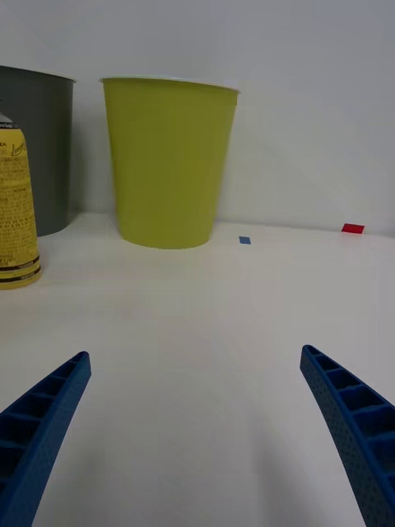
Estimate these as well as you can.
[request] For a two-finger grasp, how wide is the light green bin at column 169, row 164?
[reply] 17.0cm.
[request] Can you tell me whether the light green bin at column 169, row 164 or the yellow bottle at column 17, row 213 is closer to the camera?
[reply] The yellow bottle.
